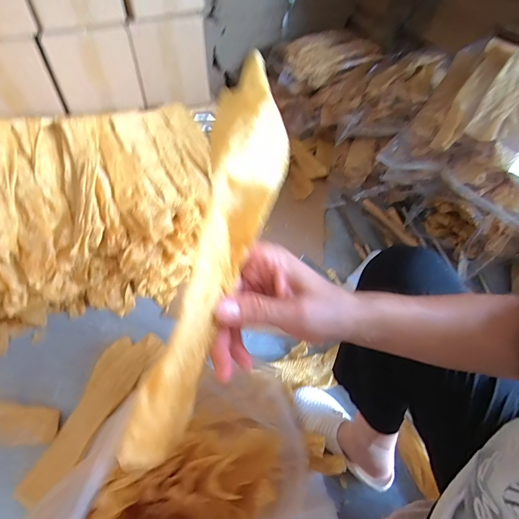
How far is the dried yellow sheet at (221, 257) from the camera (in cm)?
19.0
